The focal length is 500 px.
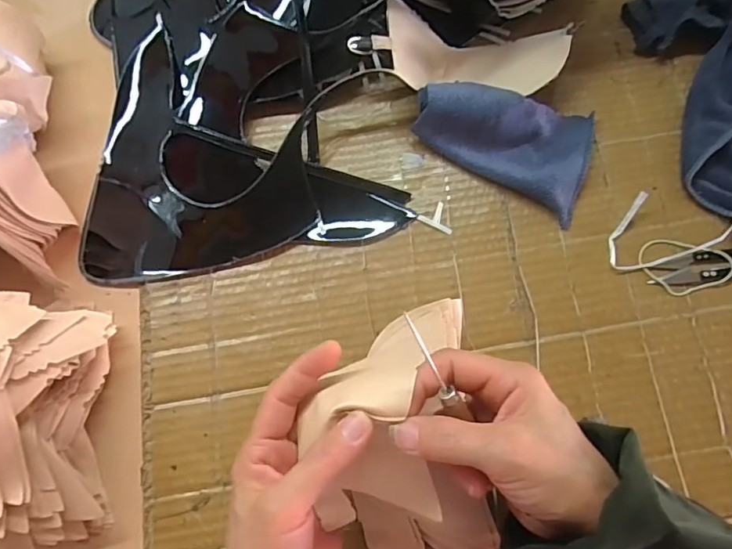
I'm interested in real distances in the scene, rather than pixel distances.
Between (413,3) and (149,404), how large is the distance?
376 mm

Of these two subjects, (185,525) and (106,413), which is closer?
(185,525)

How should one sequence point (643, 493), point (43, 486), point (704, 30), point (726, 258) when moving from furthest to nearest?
point (704, 30) > point (726, 258) > point (43, 486) > point (643, 493)

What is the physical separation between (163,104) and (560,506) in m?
0.41

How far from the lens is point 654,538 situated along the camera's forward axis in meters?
0.20

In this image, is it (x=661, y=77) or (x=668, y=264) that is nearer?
(x=668, y=264)

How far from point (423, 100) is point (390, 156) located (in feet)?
0.18

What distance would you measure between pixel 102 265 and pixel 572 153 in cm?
41.4

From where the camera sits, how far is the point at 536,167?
391 millimetres

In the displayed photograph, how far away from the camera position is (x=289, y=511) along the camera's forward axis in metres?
0.23

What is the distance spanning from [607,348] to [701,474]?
101 mm

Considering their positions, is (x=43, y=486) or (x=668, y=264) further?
(x=668, y=264)

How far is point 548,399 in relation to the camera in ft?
0.82

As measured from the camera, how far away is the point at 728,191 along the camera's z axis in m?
0.37

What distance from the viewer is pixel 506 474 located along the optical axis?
0.23 metres

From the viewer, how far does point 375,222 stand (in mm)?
394

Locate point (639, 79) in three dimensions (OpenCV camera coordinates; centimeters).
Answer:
(23.3, -16.6, 41.1)

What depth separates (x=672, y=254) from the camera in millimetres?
366

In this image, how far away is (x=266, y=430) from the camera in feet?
0.89

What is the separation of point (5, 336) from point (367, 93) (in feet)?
1.02

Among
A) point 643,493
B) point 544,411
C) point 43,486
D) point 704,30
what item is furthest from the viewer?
point 704,30

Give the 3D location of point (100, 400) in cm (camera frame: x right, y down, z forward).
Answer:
(-19.4, 9.3, 38.2)

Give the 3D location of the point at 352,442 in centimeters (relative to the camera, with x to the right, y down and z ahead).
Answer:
(-0.6, 8.3, 24.6)
